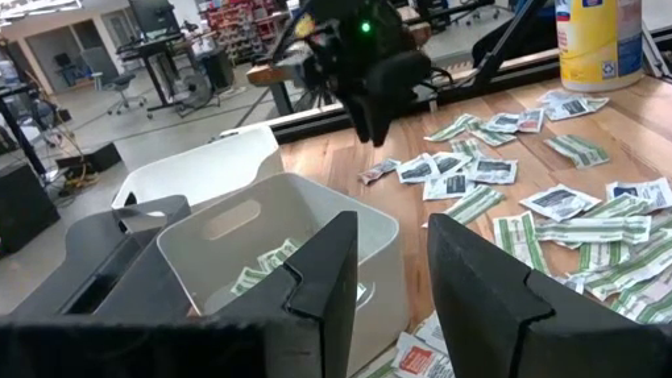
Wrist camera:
How far ahead of the fingertips, along the gripper's axis, is the green-and-white strip packet near column 660, row 299 (cm)? Answer in JSON.
Answer: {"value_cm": 13.6}
Where does the green-and-white strip packet near column 660, row 299 sit laterally compared with the fingertips (cm)? Answer in JSON. Use signs: + is right.
Answer: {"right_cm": 18.8}
wrist camera: gripper needs up or down to point at the green-and-white strip packet near column 660, row 299? Answer in JSON.
Answer: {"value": "down"}
